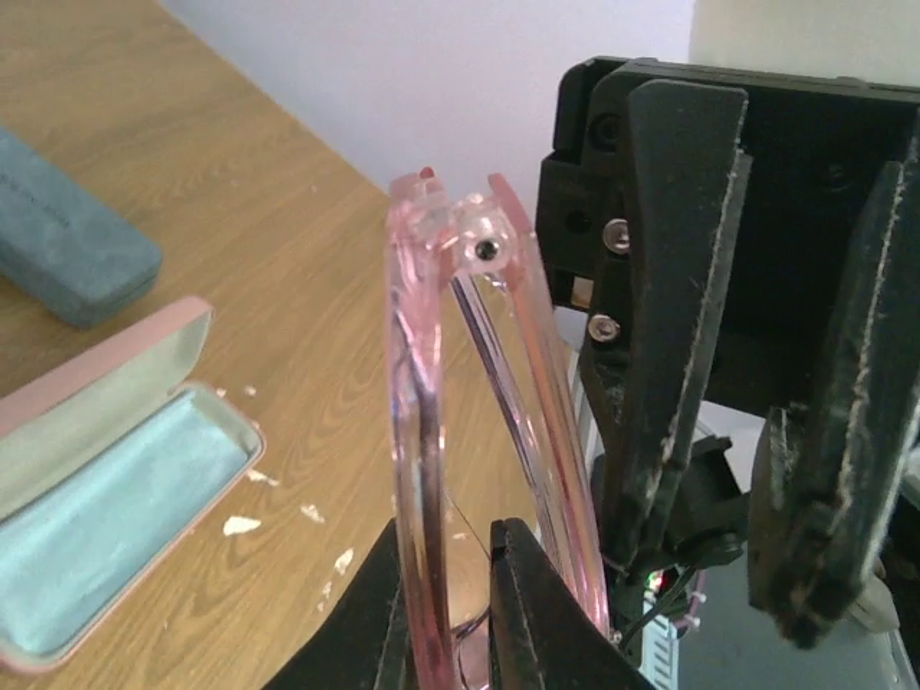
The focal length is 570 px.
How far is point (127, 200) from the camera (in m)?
0.422
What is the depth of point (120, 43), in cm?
52.0
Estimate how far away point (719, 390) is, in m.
0.130
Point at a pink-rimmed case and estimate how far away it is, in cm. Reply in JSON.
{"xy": [120, 449], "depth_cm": 31.0}
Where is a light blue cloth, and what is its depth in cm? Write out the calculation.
Pixel: (72, 549)
Edge pixels: (64, 481), (147, 563)
Apparent size = sqrt((147 - 64)^2 + (563 - 481)^2) = 117 px
Actual size: about 5.9 cm
Depth = focal length * actual size / apparent size = 570 * 5.9 / 117 = 28.7 cm
